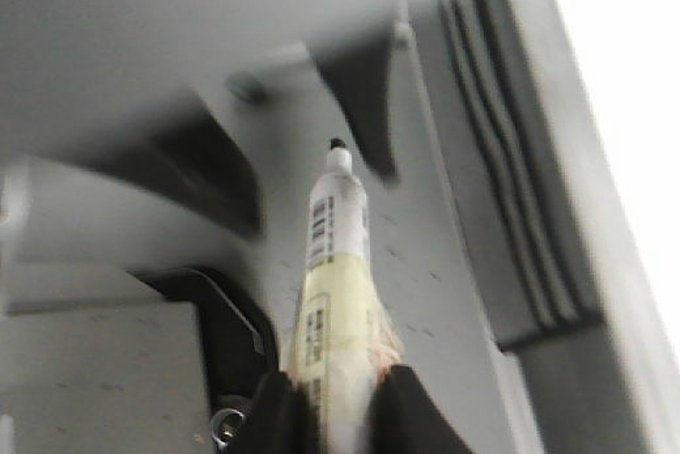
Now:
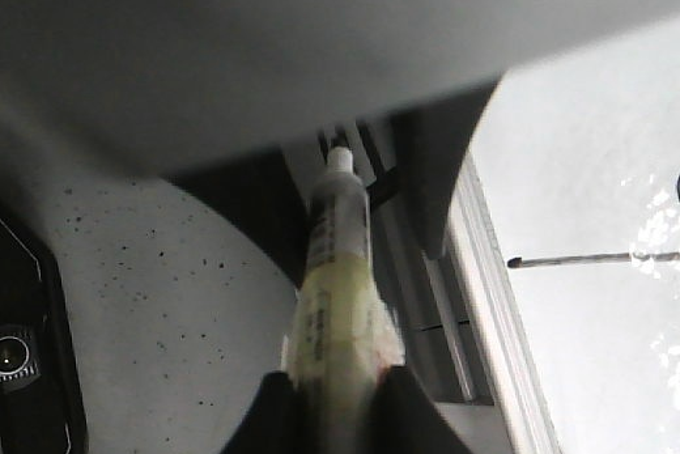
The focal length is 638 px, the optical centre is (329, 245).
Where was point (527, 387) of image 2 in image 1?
out of view
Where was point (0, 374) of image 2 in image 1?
[221, 444]
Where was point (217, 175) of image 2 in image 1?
moved
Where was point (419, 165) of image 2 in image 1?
moved
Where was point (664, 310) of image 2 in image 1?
out of view
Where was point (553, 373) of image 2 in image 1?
out of view
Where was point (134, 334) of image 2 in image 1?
hidden
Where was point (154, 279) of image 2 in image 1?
hidden
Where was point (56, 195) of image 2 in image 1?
[272, 265]
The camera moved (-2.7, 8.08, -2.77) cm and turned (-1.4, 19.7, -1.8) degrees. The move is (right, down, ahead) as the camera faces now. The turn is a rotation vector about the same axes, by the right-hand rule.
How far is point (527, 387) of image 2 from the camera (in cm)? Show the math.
Same point in image 1: out of view, so can't triangulate
Depth ≈ 29.0 cm
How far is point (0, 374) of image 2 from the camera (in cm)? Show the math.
Same point in image 1: (221, 444)
Lens distortion: small
Without the rotation = (221, 444) rotated by (1.4, -19.7, 1.8) degrees = (-34, 444)
Shift in y = 444 - 374 = 70 px
Pixels from centre = 444 - 245 = 199 px
Depth = (focal length * move down - pixels from centre * move ahead) / shift = (638 * 8.08 - 199 * (-2.77)) / 70 = (5155.04 - (-551.23)) / 70 = 5706.27 / 70 = 81.5 cm
